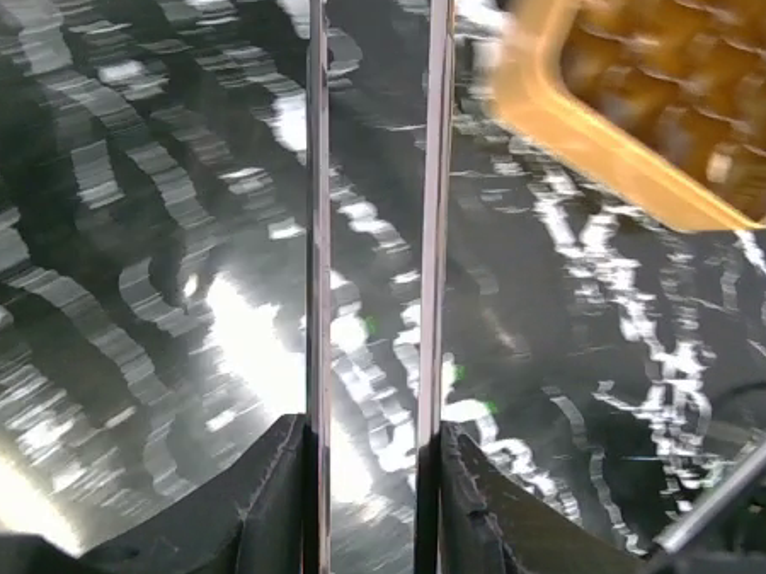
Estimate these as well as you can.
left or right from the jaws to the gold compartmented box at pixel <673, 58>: Right
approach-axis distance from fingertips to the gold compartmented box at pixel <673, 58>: 11.4 inches
